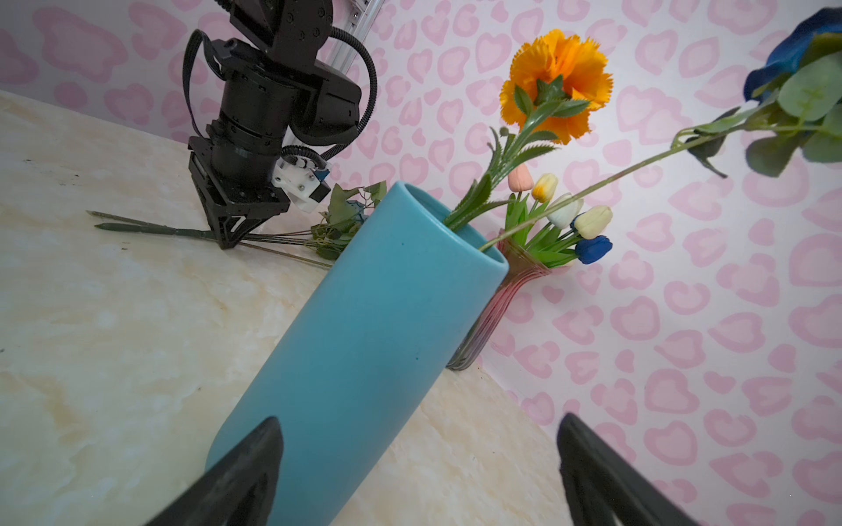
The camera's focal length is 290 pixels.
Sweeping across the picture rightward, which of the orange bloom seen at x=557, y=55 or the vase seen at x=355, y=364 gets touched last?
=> the orange bloom
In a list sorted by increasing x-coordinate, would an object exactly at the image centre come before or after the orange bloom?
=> before
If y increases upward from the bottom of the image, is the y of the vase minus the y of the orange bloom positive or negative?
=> negative
